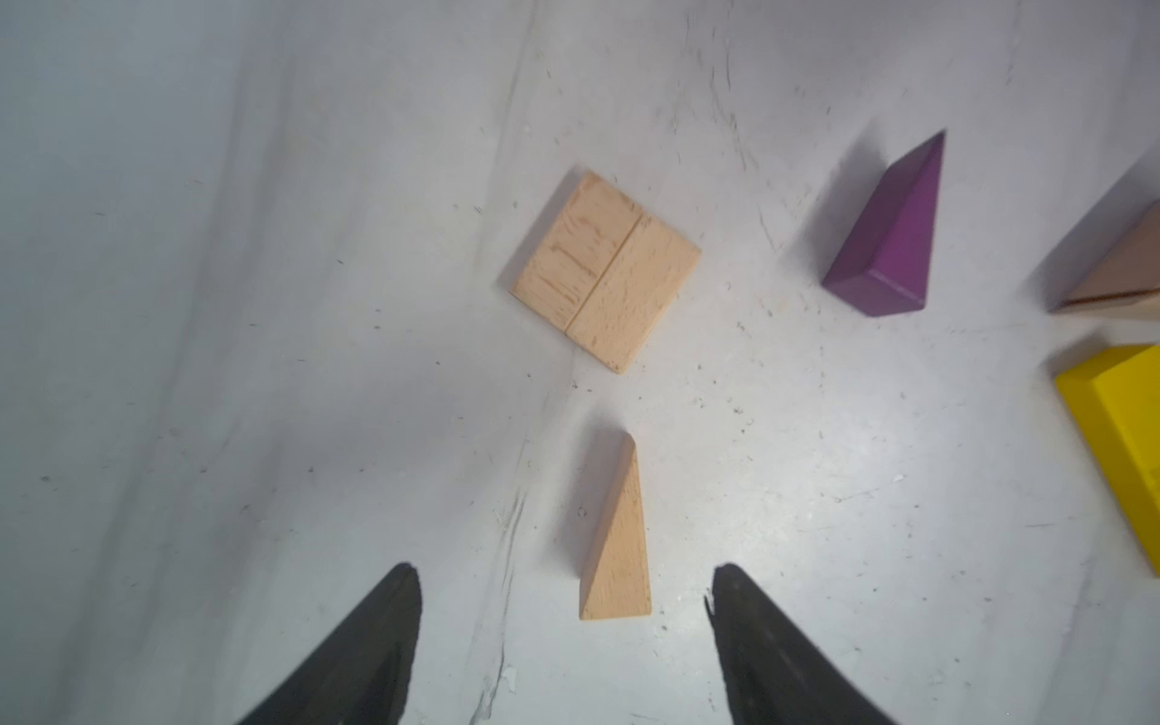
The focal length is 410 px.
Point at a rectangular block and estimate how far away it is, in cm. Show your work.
Pixel: (634, 293)
Edge pixels: (593, 354), (675, 231)
Size in the image = sqrt((675 - 593)^2 + (354 - 231)^2) = 148 px
Physical size ≈ 5.7 cm
Distance = focal length * physical size / size in the image = 410 * 5.7 / 148 = 15.8 cm
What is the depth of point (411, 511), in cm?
18.1
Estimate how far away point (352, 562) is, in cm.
18.2
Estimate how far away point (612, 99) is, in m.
0.18
